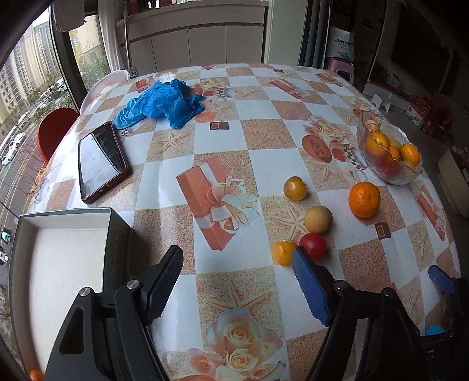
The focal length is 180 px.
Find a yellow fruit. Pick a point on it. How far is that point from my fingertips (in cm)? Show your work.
Where the fingertips would meet: pixel (236, 247), depth ~ 13.1 cm
Yellow fruit: pixel (295, 188), depth ~ 16.1 cm
Ahead = object depth - fingertip depth = 16.1 - 13.1 = 3.0 cm
Right of the fingertips ~ 5.5 cm
Down from the fingertips ~ -4.6 cm
Straight-line distance = sqrt(ahead**2 + right**2 + down**2) = sqrt(3.0**2 + 5.5**2 + (-4.6)**2) = 7.8 cm
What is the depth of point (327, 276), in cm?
7.8
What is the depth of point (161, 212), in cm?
16.4
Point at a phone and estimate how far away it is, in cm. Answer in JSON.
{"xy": [100, 161], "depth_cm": 19.2}
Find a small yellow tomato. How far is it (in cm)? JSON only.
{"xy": [283, 253], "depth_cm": 13.2}
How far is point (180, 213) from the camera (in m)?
0.164
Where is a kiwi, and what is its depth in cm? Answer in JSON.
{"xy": [318, 219], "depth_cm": 14.0}
